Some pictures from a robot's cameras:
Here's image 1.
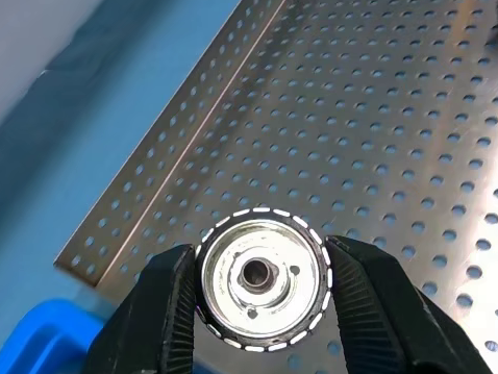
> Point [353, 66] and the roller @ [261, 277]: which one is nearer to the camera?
The roller @ [261, 277]
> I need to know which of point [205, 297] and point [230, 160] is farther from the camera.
Point [230, 160]
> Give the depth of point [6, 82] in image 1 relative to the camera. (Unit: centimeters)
44.1 cm
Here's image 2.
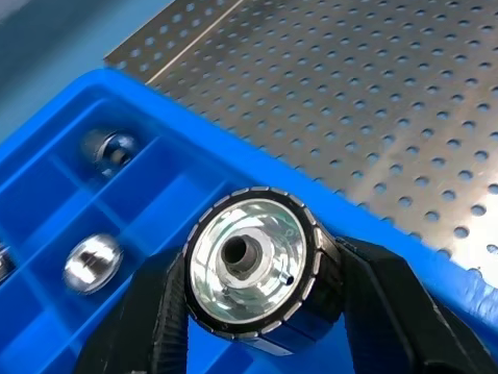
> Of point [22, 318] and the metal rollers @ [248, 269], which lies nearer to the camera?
The metal rollers @ [248, 269]
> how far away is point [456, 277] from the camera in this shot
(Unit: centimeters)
13.7 cm
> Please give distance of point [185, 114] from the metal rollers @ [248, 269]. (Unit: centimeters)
13.8 cm
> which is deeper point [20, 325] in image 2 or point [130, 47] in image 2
Point [130, 47] in image 2
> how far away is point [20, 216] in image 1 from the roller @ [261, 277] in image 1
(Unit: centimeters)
33.4 cm
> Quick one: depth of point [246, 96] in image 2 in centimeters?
31.0 cm
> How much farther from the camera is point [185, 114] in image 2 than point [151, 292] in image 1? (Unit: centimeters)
13.7 cm
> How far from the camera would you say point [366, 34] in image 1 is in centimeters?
33.1 cm
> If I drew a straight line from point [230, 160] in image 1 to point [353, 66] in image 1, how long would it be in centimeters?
11.8 cm
